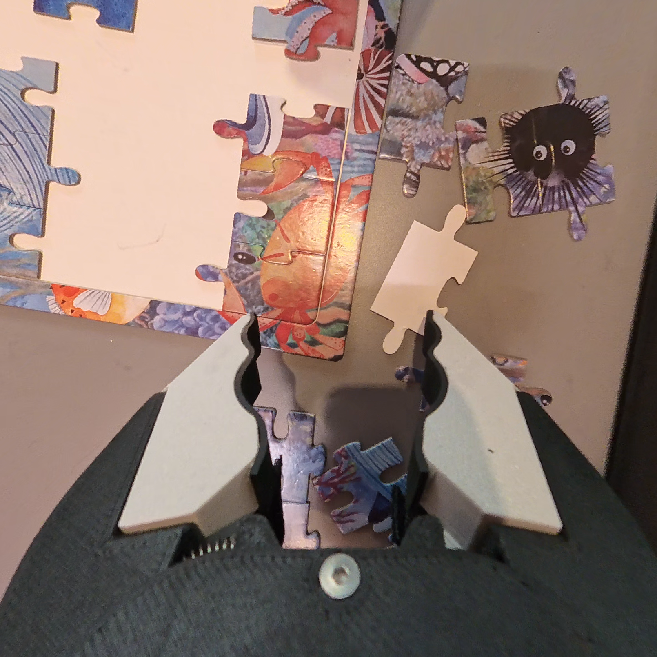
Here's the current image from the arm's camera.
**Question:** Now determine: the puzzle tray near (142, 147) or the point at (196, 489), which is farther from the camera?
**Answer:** It's the puzzle tray near (142, 147).

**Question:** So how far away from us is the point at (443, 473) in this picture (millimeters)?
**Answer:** 65 mm or so.

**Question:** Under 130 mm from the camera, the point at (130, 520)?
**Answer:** yes

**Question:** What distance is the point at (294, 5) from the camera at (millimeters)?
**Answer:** The camera is 161 mm from the point at (294, 5).

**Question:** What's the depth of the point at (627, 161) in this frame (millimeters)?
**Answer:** Depth: 151 mm.

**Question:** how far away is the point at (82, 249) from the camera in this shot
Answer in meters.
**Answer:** The point at (82, 249) sits about 0.171 m away.

